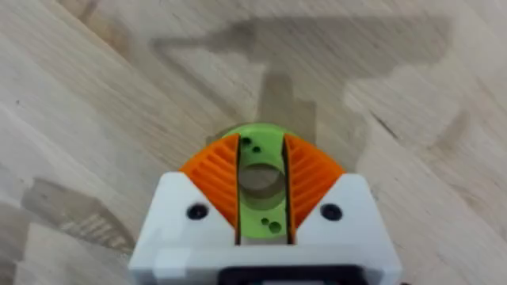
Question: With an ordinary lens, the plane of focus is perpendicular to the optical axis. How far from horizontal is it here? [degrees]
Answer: 16

